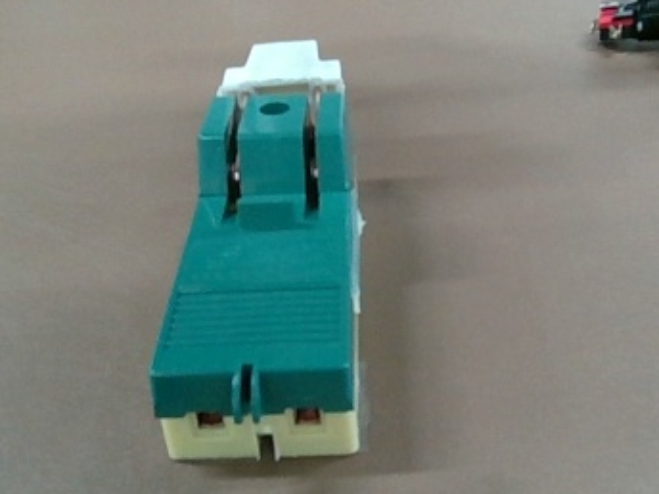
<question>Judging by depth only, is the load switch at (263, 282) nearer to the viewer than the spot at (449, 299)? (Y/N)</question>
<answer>Y</answer>
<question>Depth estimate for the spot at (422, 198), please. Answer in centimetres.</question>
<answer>26.4cm, roughly.</answer>
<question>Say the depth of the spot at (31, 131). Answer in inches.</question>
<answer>That's 13.0in.</answer>
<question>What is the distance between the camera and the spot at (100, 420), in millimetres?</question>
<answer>187mm, roughly.</answer>
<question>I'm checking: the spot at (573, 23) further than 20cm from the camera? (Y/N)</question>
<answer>Y</answer>
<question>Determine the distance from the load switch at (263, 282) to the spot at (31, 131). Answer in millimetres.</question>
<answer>That's roughly 198mm.</answer>
